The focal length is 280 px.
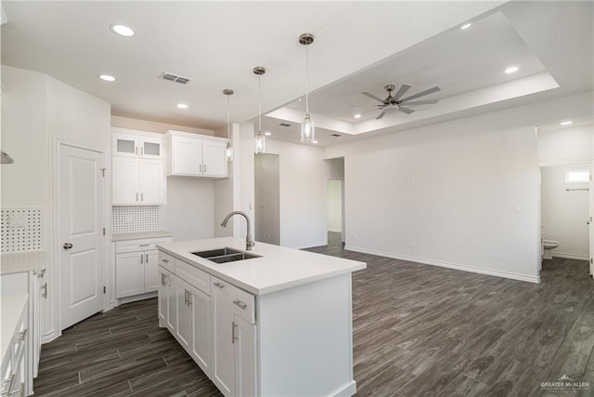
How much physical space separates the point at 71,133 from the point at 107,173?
0.71 metres

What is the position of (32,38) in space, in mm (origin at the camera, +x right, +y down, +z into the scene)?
(-2203, -1332, 2305)

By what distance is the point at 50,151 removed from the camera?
2.98 meters

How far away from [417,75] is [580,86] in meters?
2.22

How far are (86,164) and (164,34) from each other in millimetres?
2142

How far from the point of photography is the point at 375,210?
22.8ft

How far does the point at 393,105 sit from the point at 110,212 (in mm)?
4486

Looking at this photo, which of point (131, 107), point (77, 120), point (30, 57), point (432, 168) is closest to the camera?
point (30, 57)

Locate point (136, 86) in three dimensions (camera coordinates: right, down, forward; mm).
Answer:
(-1931, -1355, 3332)

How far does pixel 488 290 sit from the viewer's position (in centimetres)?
424

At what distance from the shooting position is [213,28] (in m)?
2.26

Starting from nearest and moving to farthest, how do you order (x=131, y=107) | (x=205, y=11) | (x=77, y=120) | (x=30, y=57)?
(x=205, y=11), (x=30, y=57), (x=77, y=120), (x=131, y=107)

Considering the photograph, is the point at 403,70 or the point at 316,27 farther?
the point at 403,70

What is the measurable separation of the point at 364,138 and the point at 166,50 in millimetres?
5394

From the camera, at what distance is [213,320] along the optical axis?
2.04 m

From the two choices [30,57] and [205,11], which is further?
[30,57]

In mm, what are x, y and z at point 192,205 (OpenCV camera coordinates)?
(-1977, 141, 5230)

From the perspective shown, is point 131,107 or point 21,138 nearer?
point 21,138

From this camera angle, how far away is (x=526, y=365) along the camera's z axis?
7.79ft

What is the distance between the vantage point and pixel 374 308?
366 centimetres

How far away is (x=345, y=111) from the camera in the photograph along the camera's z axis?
570cm

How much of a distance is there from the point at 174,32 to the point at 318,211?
636 cm

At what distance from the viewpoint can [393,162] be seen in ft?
21.5
